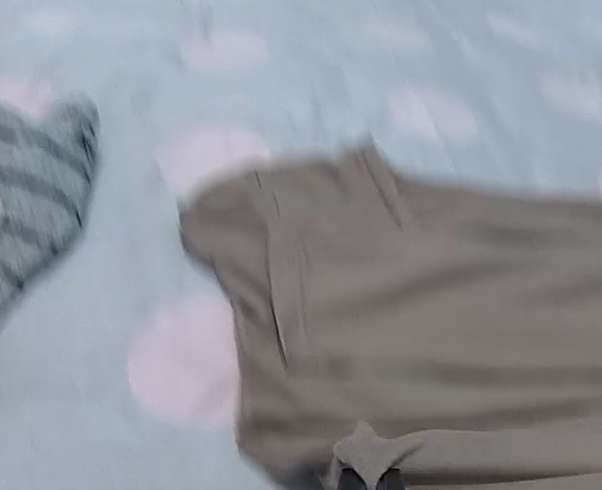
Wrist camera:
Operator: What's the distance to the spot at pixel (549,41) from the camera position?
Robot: 62.8 cm
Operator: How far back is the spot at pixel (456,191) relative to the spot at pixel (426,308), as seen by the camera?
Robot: 7.9 cm
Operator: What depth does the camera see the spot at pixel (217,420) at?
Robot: 25.9 cm
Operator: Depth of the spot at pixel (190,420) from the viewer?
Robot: 25.7 cm
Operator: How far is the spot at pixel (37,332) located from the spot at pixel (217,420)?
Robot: 10.2 cm
